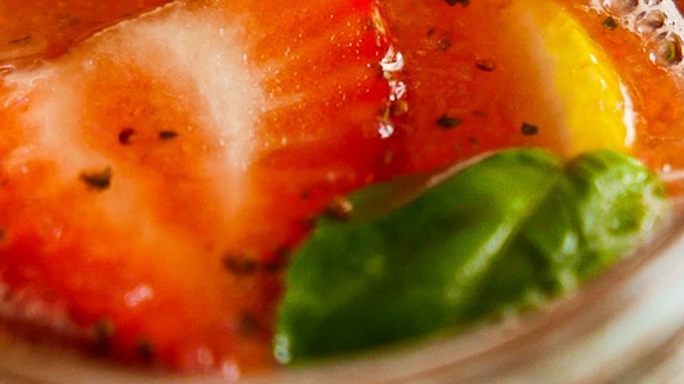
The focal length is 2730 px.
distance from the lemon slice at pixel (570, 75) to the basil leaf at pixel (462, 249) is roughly 0.02 meters
